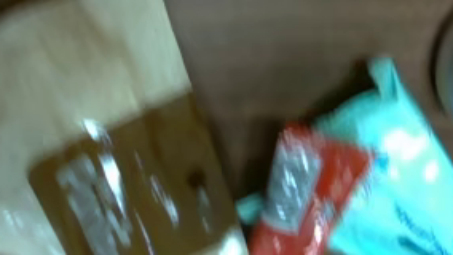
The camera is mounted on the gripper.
Input: Give me the depth of the pale green packet located at (421, 233). Give it in centimetres. Leave out the unit.
Output: 20.1
Input: Tell me how wide the barcode located at (297, 161) is. Give it in centimetres. Leave out the unit.
Output: 1.6
